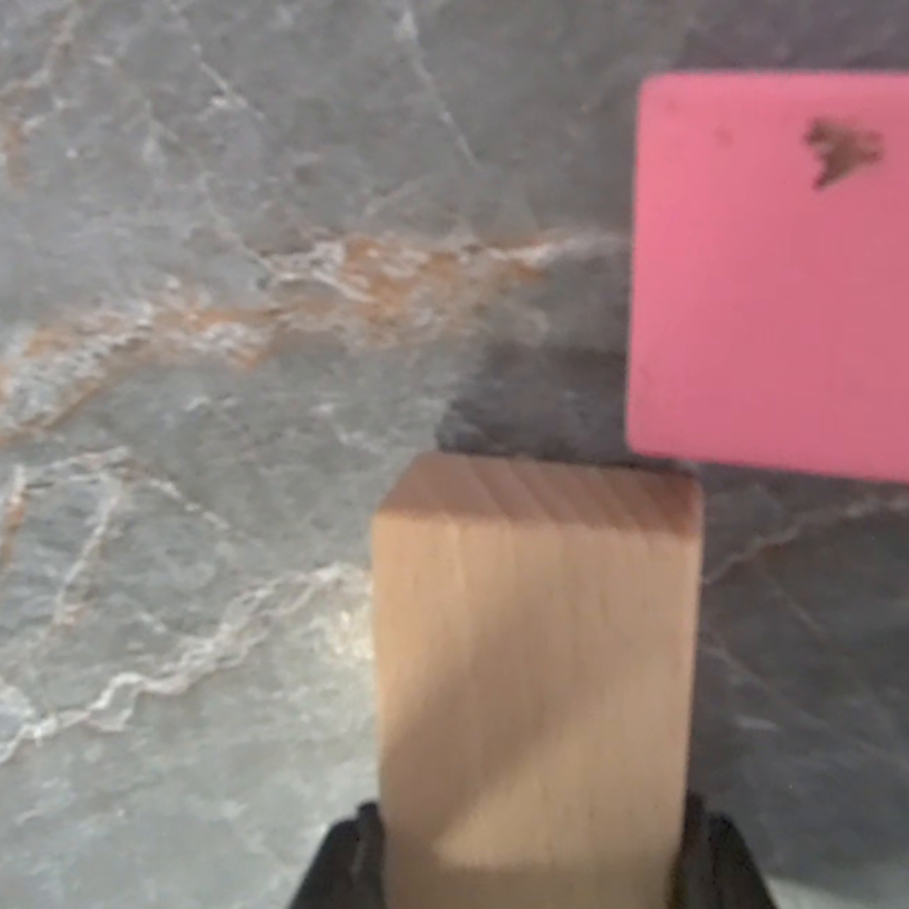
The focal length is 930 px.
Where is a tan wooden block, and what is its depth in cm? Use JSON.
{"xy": [533, 565], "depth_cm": 8.2}
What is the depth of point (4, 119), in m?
0.102
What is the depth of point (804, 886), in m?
0.099
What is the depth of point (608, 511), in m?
0.084
